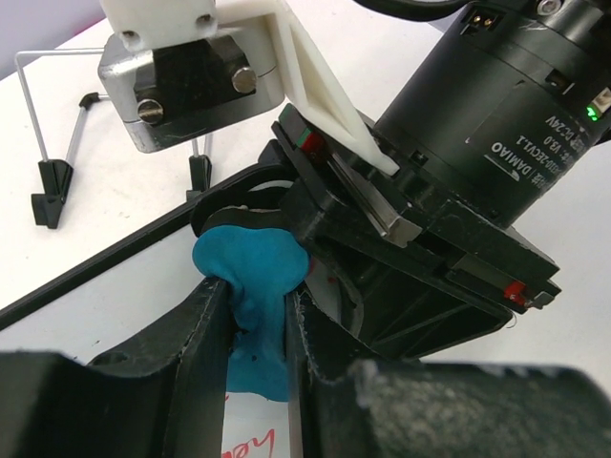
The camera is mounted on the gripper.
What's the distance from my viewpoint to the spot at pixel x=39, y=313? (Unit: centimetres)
17.4 cm
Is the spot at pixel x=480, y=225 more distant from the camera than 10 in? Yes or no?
no
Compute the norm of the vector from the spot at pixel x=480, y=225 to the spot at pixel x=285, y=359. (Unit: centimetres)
6.7 cm
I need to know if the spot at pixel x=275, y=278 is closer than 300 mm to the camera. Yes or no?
yes
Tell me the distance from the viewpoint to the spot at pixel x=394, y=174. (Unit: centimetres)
10.9 cm
